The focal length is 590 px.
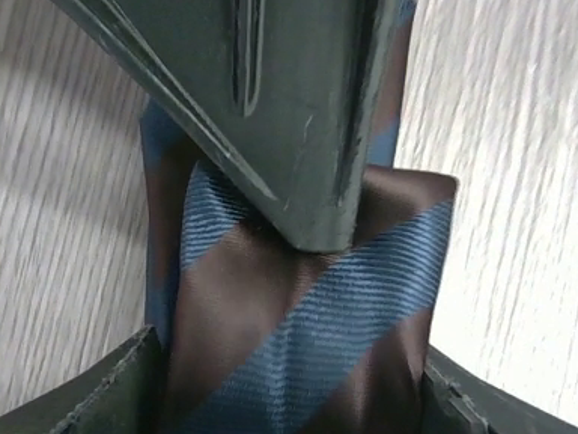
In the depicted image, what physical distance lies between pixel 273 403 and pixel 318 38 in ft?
0.22

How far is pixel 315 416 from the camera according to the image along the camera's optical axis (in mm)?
114

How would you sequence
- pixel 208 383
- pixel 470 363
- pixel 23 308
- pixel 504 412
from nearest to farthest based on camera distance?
pixel 504 412 → pixel 208 383 → pixel 23 308 → pixel 470 363

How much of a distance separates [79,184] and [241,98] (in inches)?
2.97

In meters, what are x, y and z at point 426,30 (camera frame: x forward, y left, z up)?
(0.186, -0.042, 0.057)

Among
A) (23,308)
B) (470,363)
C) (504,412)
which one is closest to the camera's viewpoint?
(504,412)

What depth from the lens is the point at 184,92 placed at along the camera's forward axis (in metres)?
0.10

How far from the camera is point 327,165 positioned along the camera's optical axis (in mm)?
111

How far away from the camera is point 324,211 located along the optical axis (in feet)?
0.38

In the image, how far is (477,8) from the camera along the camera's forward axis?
19.0 cm

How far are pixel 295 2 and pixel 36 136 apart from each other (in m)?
0.09

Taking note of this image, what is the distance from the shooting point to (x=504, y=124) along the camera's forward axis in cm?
18.6

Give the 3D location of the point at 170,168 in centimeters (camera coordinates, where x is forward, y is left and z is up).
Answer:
(13.6, 2.7, 1.1)

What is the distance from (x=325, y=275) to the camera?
0.387 ft

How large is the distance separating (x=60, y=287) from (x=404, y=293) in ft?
0.30

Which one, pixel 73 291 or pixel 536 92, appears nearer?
pixel 73 291

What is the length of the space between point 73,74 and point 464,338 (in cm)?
13.5

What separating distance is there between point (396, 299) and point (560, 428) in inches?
1.60

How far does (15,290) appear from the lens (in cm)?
15.4

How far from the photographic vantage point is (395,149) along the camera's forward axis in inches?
6.86

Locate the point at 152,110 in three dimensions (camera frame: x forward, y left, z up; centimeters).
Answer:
(14.3, 3.2, 2.5)

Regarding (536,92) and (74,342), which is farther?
(536,92)

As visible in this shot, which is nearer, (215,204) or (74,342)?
(215,204)
